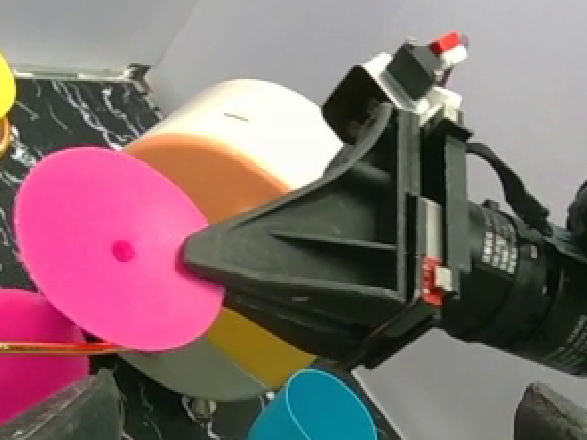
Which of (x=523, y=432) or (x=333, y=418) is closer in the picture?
(x=523, y=432)

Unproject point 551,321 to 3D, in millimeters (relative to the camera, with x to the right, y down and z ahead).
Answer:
(110, 43, 328)

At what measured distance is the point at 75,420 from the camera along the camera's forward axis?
0.412ft

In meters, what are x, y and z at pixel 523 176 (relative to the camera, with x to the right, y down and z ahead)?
(0.238, -0.044, 0.814)

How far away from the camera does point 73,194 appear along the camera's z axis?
0.838 feet

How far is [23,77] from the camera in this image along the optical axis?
938 millimetres

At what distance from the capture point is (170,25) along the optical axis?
1084mm

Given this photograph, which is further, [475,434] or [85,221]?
[475,434]

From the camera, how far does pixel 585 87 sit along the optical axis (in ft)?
2.51

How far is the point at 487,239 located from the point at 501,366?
0.58 m

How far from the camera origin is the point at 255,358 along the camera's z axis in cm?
65.4

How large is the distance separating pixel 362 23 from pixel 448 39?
547 mm

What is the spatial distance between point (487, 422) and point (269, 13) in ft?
1.83

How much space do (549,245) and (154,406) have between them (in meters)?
0.47

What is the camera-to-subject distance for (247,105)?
0.67m

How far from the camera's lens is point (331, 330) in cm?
30.0

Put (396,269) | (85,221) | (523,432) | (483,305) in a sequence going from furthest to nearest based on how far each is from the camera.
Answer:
(483,305) → (396,269) → (85,221) → (523,432)

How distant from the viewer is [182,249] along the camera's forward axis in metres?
0.28

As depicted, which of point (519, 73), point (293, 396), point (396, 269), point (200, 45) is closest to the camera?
point (396, 269)

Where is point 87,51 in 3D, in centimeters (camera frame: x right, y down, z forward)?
(-25.7, -20.9, 102.4)

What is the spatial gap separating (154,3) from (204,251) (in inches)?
32.20

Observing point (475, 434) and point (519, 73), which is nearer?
point (519, 73)

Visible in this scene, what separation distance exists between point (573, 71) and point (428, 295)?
56.4 centimetres
